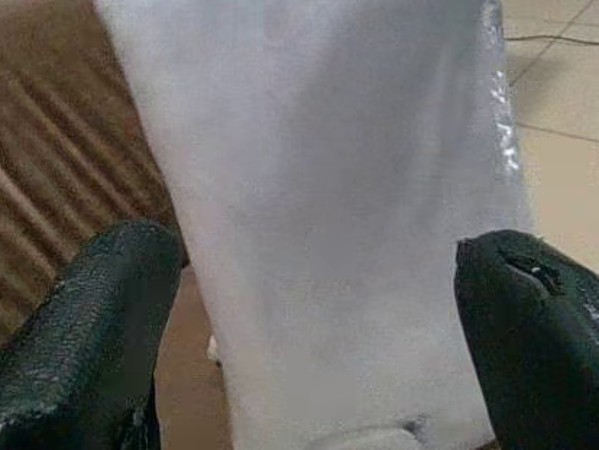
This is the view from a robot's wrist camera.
Question: Guess how far pixel (499, 80) is from the lens. Report lengths in centimetres. Round it. Leave out the unit.
Answer: 37

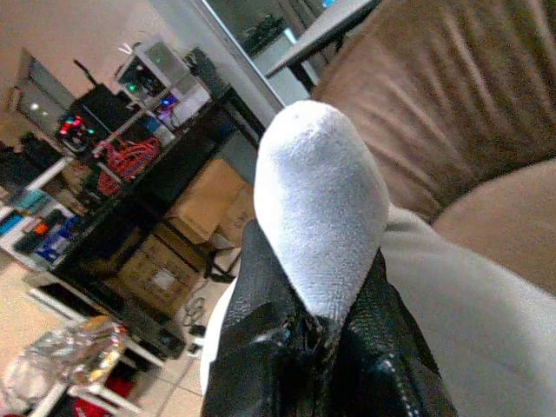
Question: Guess how far pixel (271, 291) is from the lens. Report lengths in centimetres. Round it. Leave out the unit.
Answer: 6

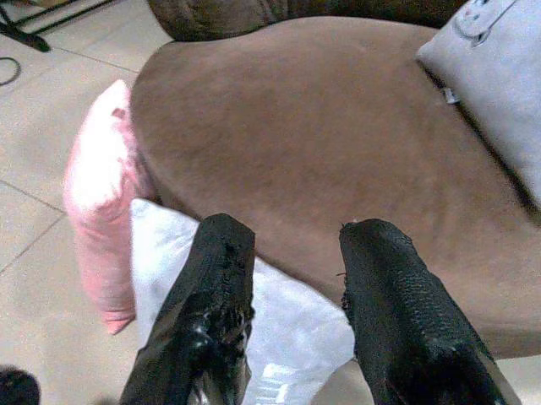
Question: Guess how far pixel (214, 209) is from the lens. Report lengths in centimetres. Round it. Leave out the unit.
Answer: 37

